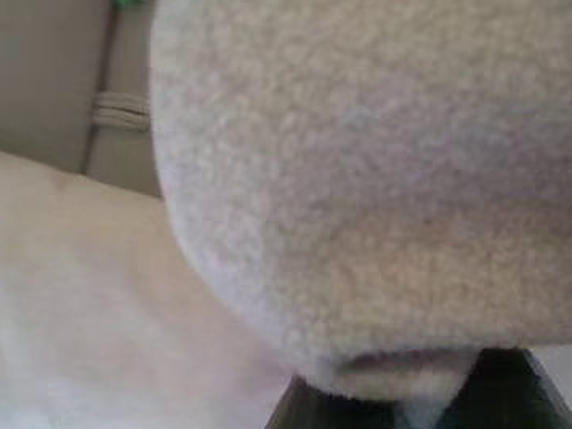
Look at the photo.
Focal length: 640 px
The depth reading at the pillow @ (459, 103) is 2.1 inches.
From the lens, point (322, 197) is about 2.2 inches away.
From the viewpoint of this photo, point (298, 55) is 2.2 inches away.
